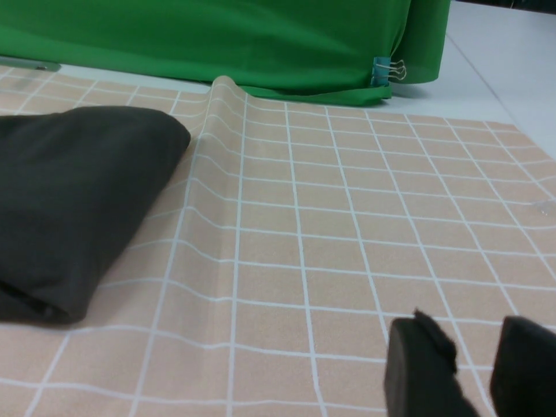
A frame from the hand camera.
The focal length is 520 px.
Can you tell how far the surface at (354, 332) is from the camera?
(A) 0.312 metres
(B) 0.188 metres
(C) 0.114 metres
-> A
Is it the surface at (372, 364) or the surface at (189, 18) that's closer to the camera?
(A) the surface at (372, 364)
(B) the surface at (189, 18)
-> A
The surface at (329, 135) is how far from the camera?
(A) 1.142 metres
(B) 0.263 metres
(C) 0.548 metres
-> C
